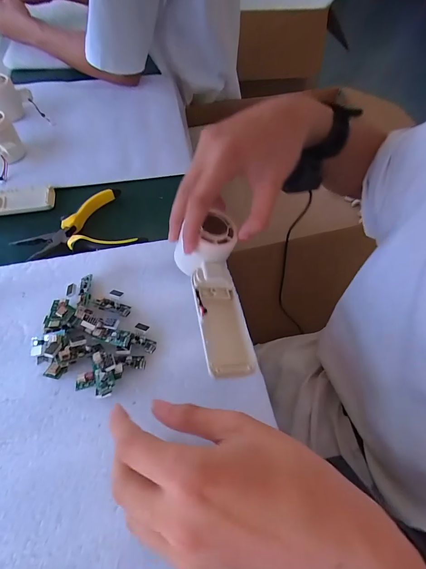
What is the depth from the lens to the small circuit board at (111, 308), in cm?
28.6
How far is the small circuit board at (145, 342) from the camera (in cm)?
26.5
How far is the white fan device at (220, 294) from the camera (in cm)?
27.1
